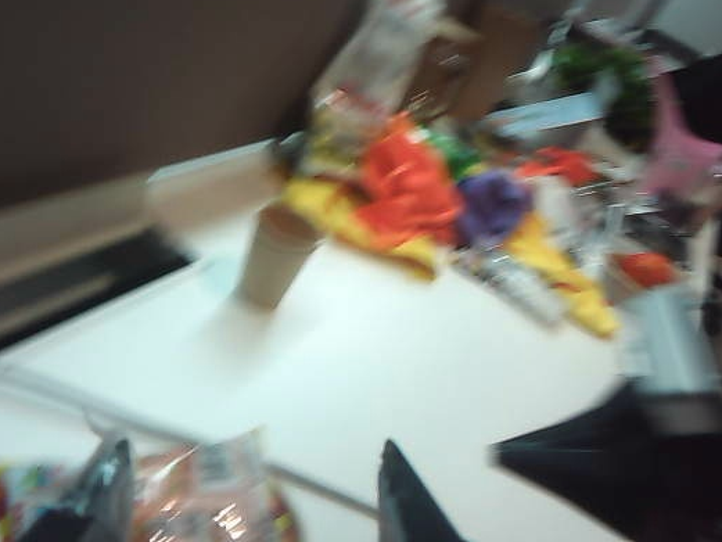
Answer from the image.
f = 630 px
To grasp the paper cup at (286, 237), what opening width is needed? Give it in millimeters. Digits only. 56
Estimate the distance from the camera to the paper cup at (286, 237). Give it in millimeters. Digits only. 644
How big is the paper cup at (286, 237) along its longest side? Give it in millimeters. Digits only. 105
